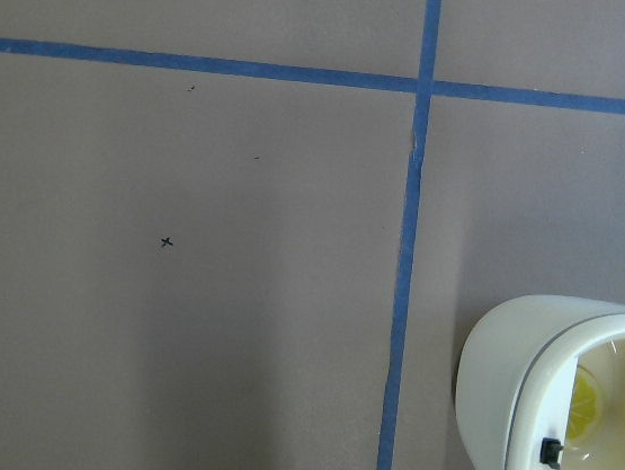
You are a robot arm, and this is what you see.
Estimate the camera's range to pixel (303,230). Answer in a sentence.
It's 361 millimetres away.
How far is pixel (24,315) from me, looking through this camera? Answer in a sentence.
That's 367 millimetres.
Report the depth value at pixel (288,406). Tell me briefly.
362 millimetres or so.
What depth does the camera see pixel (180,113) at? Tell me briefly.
Close to 363 millimetres.
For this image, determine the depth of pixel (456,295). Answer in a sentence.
It's roughly 358 millimetres from the lens.
